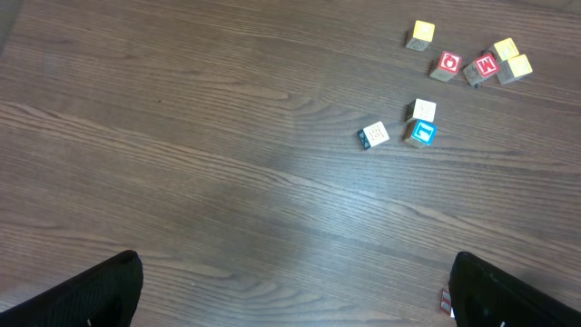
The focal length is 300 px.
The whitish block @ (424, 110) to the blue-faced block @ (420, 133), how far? 37 millimeters
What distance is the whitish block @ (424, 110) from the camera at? 433 millimeters
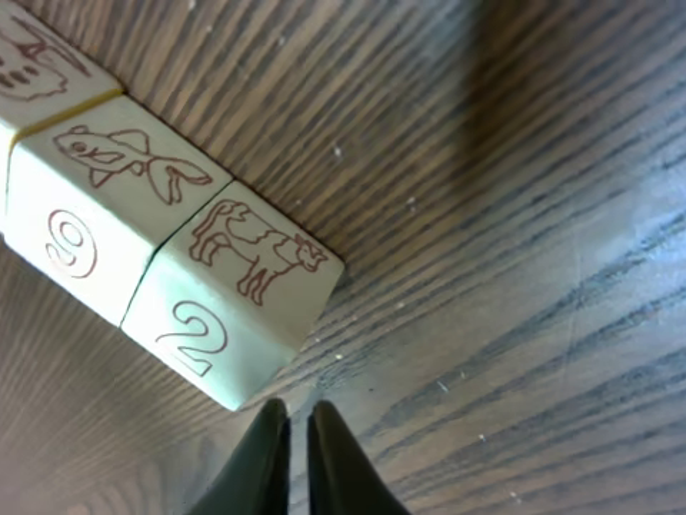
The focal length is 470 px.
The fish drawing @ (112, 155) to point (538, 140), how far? 76 millimeters
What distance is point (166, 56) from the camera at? 88 millimeters
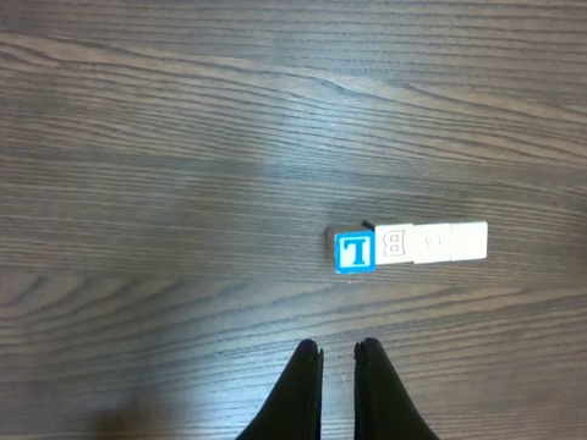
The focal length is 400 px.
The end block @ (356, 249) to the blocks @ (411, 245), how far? 42 millimeters
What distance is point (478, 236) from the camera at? 293 millimeters
